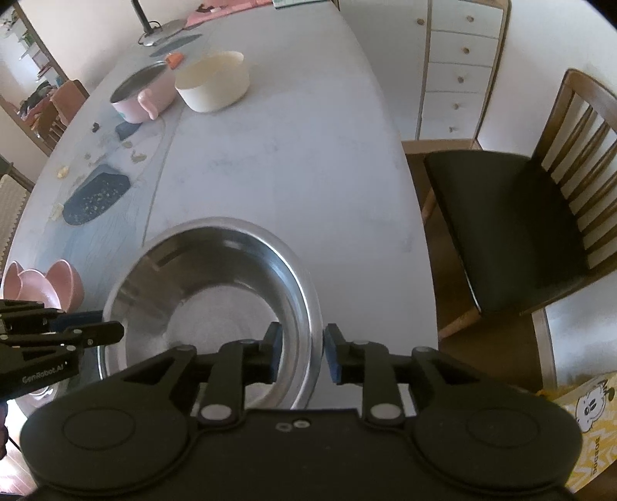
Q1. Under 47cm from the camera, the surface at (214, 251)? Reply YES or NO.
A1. YES.

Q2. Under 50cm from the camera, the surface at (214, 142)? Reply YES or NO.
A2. YES.

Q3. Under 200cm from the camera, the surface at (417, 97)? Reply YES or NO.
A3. YES.

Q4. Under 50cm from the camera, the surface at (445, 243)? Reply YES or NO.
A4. NO.

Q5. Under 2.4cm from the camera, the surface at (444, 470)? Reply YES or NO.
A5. NO.

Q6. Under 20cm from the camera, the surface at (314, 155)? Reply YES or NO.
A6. NO.

